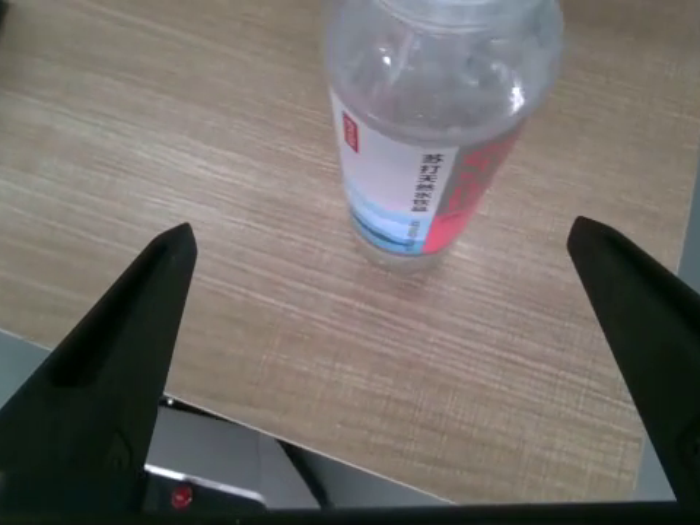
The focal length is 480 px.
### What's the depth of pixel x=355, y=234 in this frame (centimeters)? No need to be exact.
Approximately 24 centimeters

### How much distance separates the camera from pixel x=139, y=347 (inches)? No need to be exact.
Approximately 4 inches

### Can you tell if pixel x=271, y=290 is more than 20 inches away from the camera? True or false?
False

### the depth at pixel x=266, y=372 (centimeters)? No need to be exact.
Approximately 23 centimeters

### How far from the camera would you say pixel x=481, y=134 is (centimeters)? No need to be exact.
Approximately 11 centimeters

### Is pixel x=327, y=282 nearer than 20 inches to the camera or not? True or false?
True

